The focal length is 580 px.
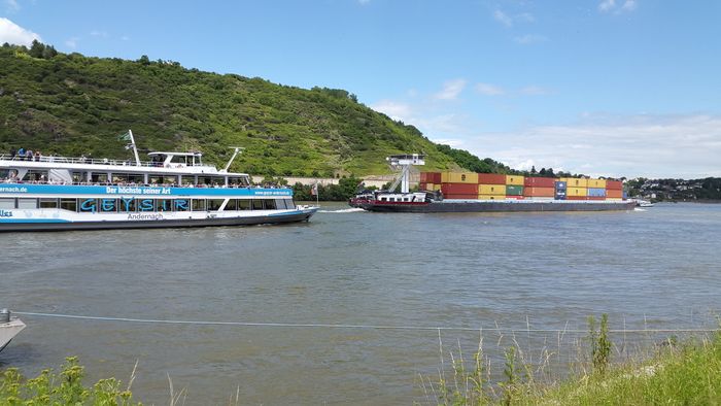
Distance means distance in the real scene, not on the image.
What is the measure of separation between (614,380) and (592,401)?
102 cm

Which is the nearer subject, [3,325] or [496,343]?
[3,325]

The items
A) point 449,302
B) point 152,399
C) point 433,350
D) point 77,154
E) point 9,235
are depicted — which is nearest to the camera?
point 152,399

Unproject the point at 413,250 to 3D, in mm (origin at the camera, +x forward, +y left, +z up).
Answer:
(31062, -2822, -2548)

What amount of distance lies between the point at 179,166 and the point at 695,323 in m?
35.0

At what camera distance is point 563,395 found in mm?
7180

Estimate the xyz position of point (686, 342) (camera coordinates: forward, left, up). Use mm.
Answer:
(10227, -5710, -2444)

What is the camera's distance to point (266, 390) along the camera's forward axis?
9.94m

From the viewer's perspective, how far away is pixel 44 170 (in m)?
36.7

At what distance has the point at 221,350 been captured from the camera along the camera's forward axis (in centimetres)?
1198

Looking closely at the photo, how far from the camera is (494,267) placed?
82.6 ft

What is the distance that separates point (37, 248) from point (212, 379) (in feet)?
72.3

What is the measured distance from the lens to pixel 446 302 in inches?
677

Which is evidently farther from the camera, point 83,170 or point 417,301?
point 83,170

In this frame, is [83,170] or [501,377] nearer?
[501,377]

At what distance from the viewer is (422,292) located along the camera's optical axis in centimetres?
1884

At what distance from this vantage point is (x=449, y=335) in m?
13.5

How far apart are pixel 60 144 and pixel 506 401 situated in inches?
3274

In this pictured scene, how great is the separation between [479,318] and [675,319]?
17.2 feet

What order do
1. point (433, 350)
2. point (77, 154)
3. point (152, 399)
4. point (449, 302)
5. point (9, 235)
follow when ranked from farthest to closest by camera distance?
point (77, 154)
point (9, 235)
point (449, 302)
point (433, 350)
point (152, 399)

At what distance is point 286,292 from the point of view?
18.4 m

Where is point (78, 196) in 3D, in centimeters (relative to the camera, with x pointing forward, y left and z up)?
(3641, 1756, 42)

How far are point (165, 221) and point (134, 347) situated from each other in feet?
95.3
